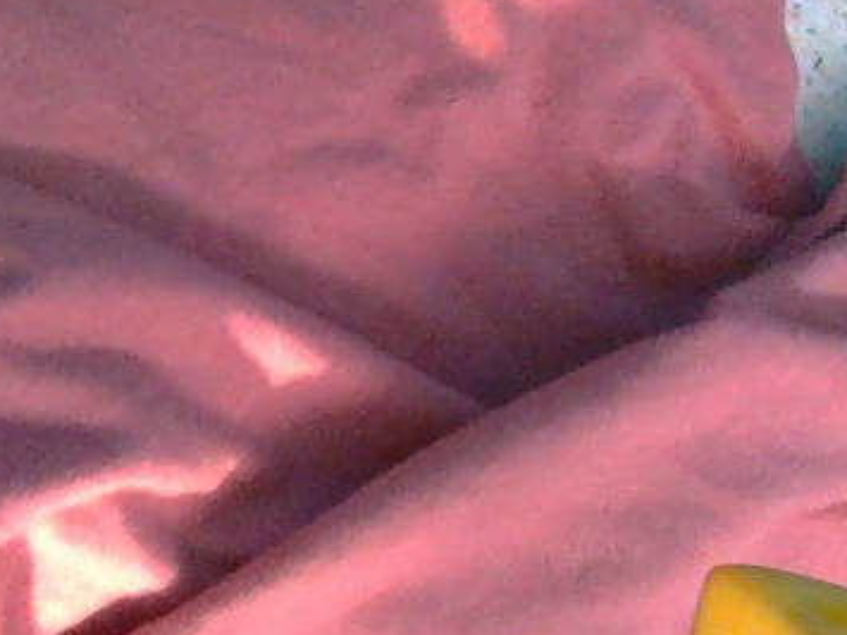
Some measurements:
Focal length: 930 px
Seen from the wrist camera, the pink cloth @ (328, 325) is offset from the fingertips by 0.4 cm to the right.
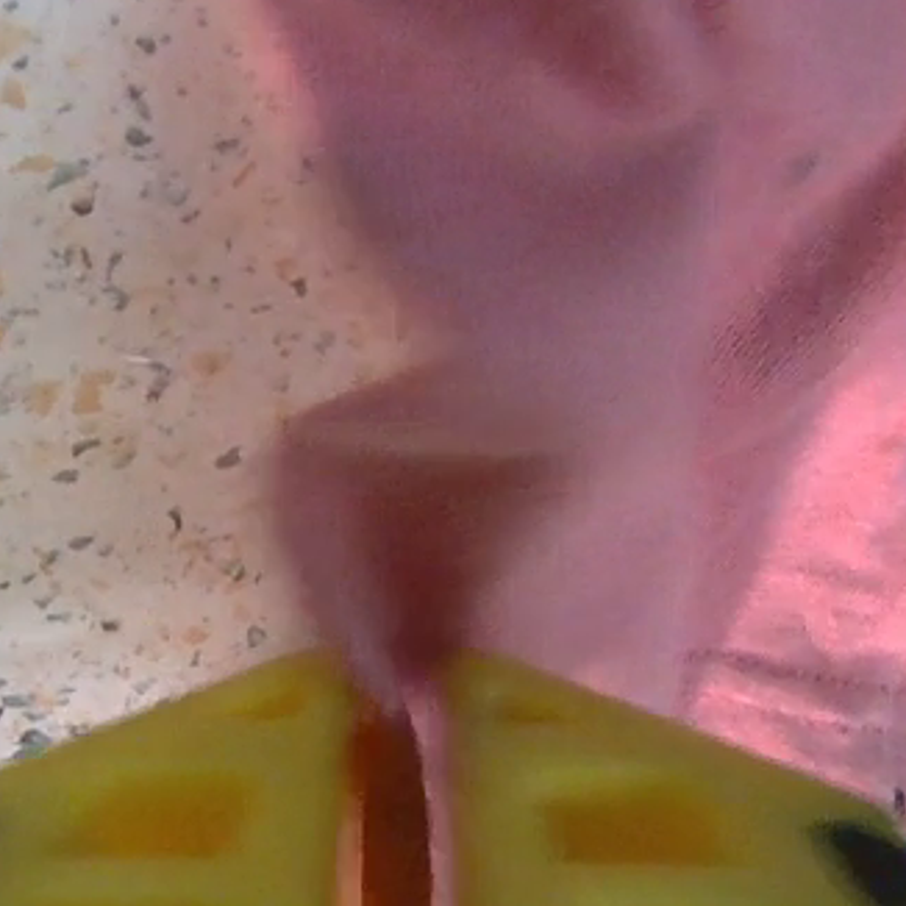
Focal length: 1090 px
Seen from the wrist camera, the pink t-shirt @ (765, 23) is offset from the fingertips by 3.2 cm to the right.
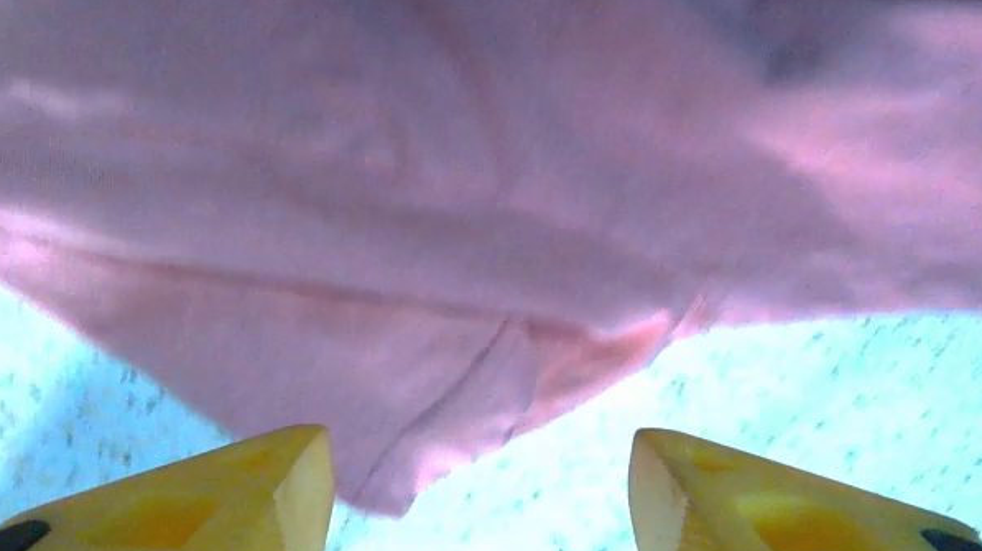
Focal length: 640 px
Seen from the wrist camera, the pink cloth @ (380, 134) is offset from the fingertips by 2.7 cm to the left.
